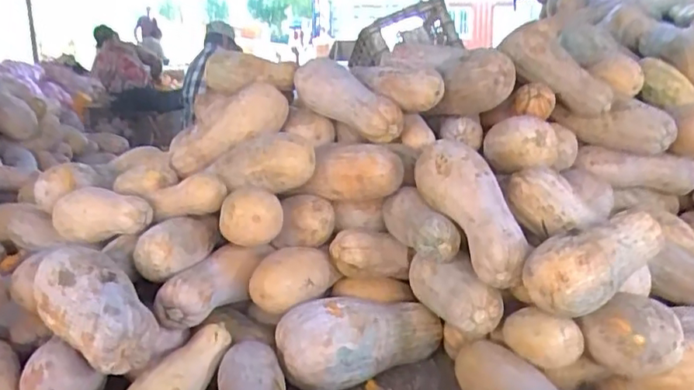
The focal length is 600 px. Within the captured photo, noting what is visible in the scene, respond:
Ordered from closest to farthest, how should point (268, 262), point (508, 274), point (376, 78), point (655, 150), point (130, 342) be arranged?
point (130, 342) → point (508, 274) → point (268, 262) → point (376, 78) → point (655, 150)

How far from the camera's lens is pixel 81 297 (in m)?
1.171

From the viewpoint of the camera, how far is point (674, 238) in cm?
165.2

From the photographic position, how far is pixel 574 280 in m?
1.141

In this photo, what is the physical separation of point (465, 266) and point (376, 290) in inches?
11.66

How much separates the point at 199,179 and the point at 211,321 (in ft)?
1.107

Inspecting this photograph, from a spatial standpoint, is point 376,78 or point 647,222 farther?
point 376,78

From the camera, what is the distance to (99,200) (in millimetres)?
1445

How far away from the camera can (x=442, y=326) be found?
1491mm

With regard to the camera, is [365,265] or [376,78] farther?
[376,78]

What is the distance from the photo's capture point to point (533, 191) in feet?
4.856

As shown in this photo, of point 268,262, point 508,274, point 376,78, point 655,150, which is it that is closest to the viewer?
point 508,274

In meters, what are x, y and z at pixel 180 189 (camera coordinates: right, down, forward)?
(-0.400, -0.014, 1.441)

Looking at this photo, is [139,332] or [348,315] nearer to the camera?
[139,332]

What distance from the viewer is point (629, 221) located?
130.2cm

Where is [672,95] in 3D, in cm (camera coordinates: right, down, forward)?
(109.4, -33.3, 201.4)

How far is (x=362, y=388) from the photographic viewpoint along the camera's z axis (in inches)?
53.34

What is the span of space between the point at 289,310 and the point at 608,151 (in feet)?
3.906

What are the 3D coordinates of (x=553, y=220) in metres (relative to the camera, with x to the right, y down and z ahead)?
(0.484, 0.059, 1.402)

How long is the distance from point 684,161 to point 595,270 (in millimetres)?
960

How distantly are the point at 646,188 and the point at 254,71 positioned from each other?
1.326 metres

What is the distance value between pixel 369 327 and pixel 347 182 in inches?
15.24

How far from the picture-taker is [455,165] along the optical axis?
140.0cm
